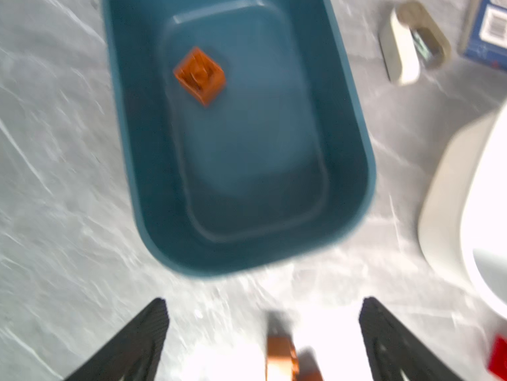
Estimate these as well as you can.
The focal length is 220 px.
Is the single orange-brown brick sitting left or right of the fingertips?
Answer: Left
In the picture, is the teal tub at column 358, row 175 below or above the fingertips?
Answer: Above
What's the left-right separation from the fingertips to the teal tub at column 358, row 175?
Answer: Right 2.6 inches
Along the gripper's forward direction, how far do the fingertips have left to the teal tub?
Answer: 3.3 inches
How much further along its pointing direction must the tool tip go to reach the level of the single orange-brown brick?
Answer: 6.5 inches
